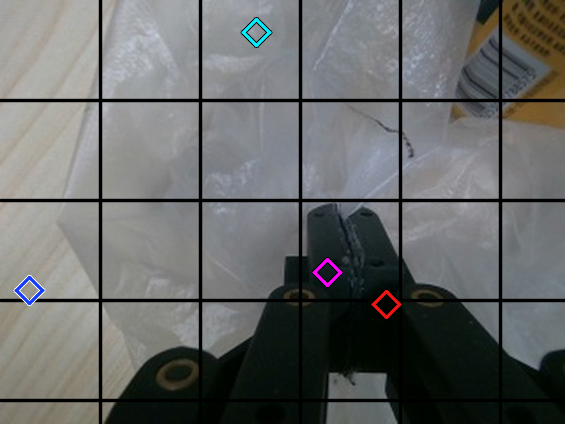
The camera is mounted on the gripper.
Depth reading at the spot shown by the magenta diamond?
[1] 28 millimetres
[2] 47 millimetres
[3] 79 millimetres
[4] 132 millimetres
3

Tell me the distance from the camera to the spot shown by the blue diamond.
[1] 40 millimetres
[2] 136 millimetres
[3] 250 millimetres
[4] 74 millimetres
2

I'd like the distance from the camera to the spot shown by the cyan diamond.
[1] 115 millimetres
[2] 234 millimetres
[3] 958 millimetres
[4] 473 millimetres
1

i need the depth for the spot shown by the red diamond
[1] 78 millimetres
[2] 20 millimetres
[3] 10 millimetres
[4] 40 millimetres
1

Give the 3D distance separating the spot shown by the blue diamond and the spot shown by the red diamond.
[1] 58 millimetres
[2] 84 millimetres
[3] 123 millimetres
3

